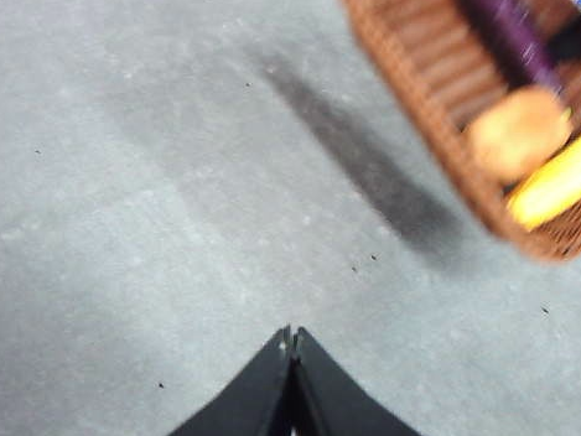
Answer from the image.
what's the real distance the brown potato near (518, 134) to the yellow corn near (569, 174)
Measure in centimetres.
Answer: 4.7 centimetres.
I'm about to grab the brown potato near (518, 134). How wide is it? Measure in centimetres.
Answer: 6.1 centimetres.
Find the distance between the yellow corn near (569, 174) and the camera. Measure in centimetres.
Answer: 42.3 centimetres.
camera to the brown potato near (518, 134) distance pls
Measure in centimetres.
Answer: 43.2 centimetres.
